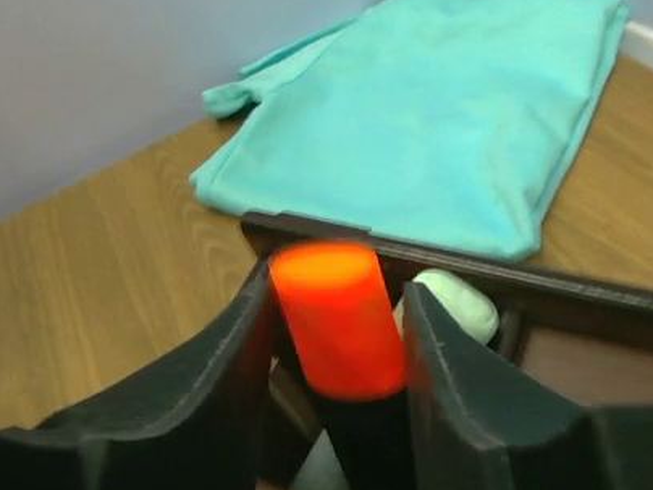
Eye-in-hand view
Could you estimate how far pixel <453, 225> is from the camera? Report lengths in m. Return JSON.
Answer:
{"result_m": 0.351}
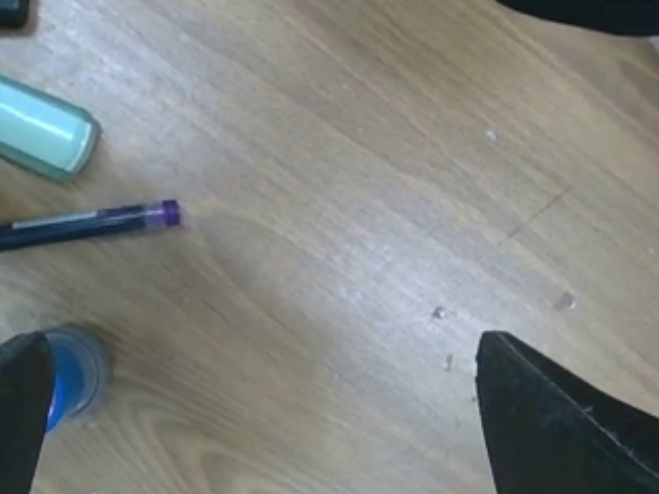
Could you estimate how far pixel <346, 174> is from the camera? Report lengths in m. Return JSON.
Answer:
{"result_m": 0.299}
